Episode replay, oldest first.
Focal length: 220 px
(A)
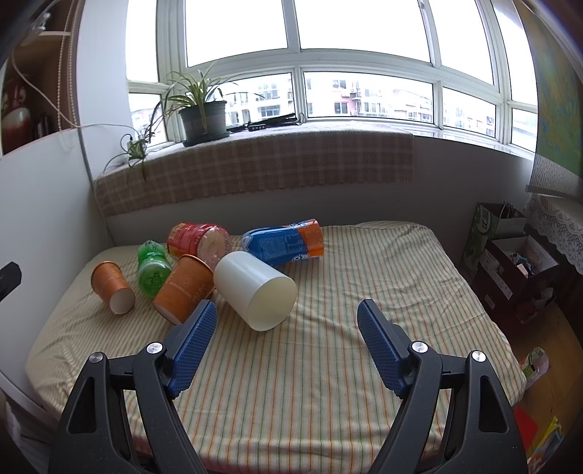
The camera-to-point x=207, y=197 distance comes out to 0.524 metres.
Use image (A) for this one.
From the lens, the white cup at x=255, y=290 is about 0.222 metres away.
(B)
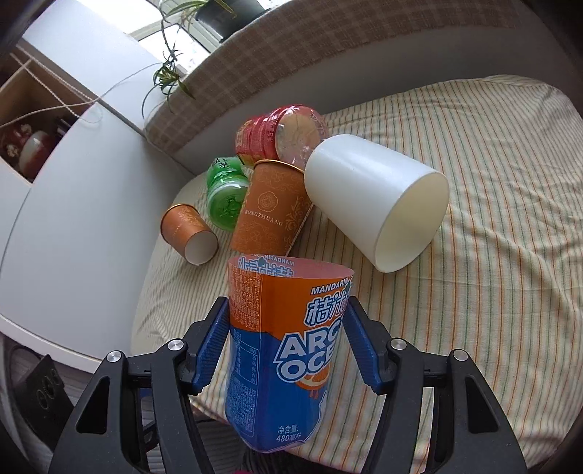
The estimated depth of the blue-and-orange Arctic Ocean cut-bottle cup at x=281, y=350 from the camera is 0.084 metres.
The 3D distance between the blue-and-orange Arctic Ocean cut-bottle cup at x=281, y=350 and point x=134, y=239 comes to 0.562 metres.
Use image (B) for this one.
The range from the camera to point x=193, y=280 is 0.297 metres.
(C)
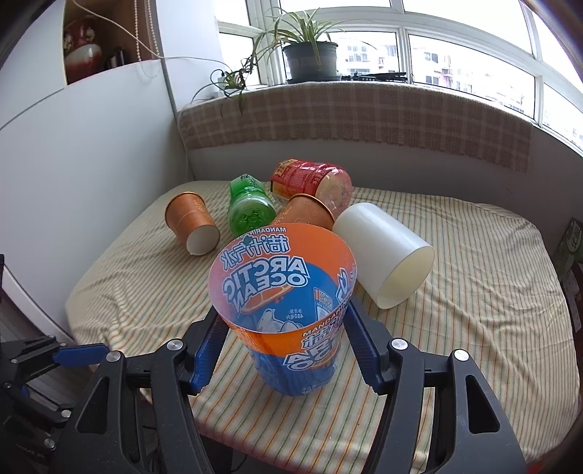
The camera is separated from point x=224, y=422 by 0.131 metres.
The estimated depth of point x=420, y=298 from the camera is 0.195 metres.
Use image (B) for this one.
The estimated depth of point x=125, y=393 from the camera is 0.047 metres.
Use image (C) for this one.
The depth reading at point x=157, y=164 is 0.521 metres.
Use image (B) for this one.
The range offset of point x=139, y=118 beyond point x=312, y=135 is 0.253 metres.
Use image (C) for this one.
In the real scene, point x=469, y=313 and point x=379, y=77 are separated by 0.761 metres, point to point.
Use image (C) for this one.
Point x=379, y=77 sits 0.567 metres from the camera.
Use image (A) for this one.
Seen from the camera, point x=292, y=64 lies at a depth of 0.895 metres.
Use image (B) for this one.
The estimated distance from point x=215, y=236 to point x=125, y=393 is 0.247 metres.
